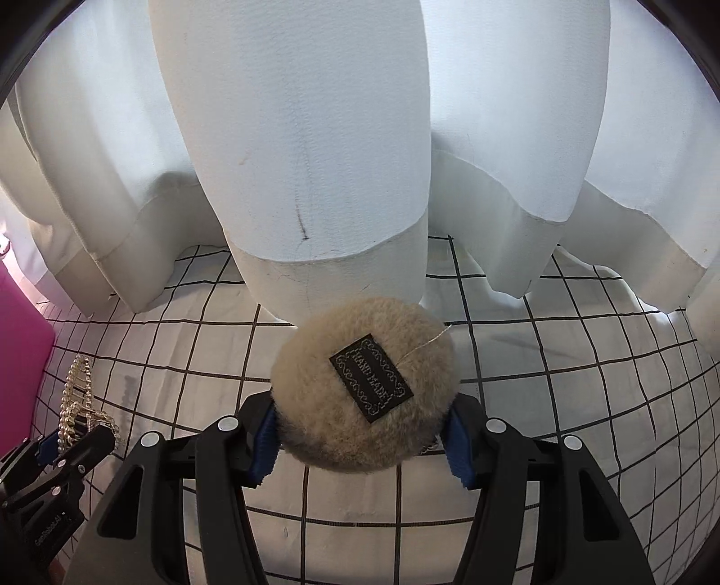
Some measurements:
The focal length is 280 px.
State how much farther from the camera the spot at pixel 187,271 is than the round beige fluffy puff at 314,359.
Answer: ~121 millimeters
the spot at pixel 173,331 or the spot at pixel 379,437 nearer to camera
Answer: The spot at pixel 379,437
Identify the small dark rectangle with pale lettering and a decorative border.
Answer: It is a sewn-on label that reads "HAND MADE".
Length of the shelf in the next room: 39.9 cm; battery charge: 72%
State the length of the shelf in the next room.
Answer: 39.9 cm
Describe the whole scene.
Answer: A black gripper with blue pads holds a round, fluffy beige object with a dark label above a white cloth patterned with a black grid. White curtains hang across the back with light coming through them. At the left are a bright pink object, a beaded item and part of another black gripper.
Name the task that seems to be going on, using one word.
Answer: Grasping
